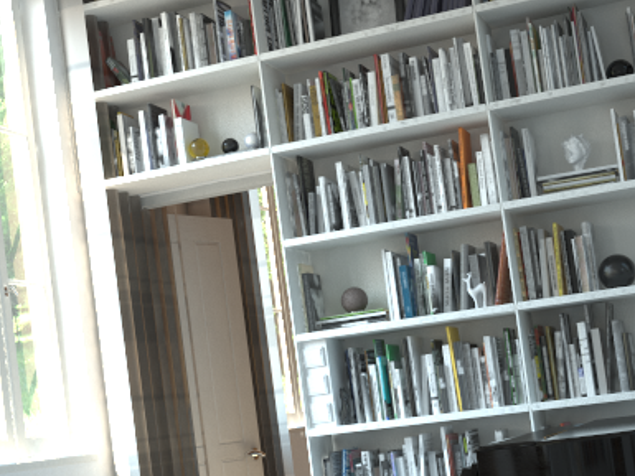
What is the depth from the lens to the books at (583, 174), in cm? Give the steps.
Edges: (538, 182), (619, 172)
True size parallel to the image plane ≈ 30.0 cm
Size in pixels = √((619 − 538)² + (182 − 172)²) = 82 px
Focal length ≈ 1460 px
Depth = focal length × true size ÷ size in pixels = 1460 × 30.0 ÷ 82 = 534.1 cm
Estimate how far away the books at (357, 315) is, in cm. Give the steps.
Edges: (319, 319), (388, 315)
True size parallel to the image plane ≈ 27.0 cm
Size in pixels = √((388 − 319)² + (319 − 315)²) = 69 px
Depth = focal length × true size ÷ size in pixels = 1460 × 27.0 ÷ 69 = 571.3 cm
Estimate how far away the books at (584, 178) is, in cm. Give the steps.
Edges: (538, 186), (619, 172)
True size parallel to the image plane ≈ 30.3 cm
Size in pixels = √((619 − 538)² + (186 − 172)²) = 82 px
Depth = focal length × true size ÷ size in pixels = 1460 × 30.3 ÷ 82 = 539.5 cm
